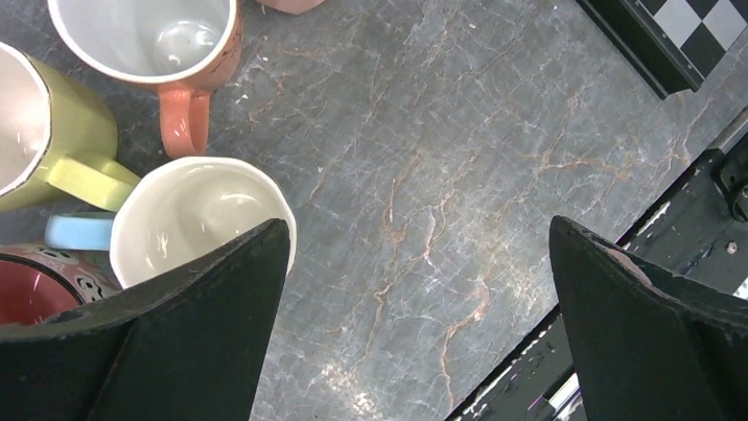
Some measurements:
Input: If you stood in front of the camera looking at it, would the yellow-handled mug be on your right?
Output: yes
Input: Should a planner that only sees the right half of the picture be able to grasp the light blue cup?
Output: no
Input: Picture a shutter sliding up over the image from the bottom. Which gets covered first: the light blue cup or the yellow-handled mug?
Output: the light blue cup
